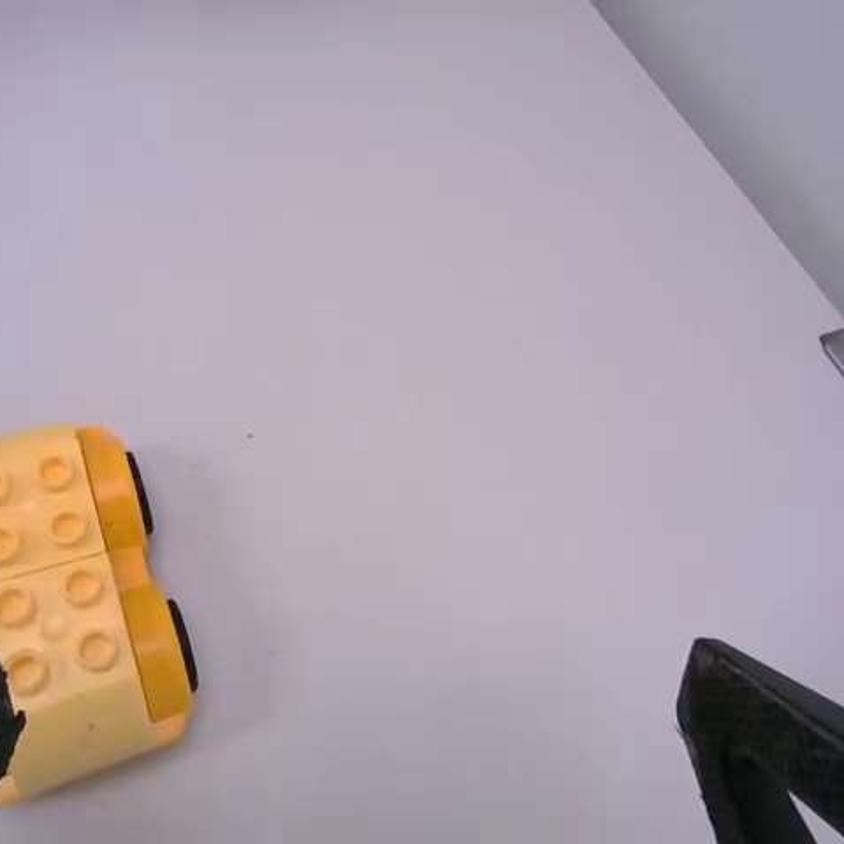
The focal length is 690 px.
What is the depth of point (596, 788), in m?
0.214
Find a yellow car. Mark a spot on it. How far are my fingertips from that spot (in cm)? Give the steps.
Where the fingertips would meet: pixel (346, 682), depth ≈ 9.5 cm
Yellow car: pixel (32, 519), depth ≈ 17.5 cm
Forward = object depth − fingertip depth = 17.5 − 9.5 = 8.0 cm
Right of the fingertips ≈ -7.9 cm
Down from the fingertips ≈ -1.2 cm
Total distance = √(forward² + right² + down²) = √(8.0² + (-7.9)² + (-1.2)²) = 11.3 cm
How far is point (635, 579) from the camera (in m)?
0.254
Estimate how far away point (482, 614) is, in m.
0.233
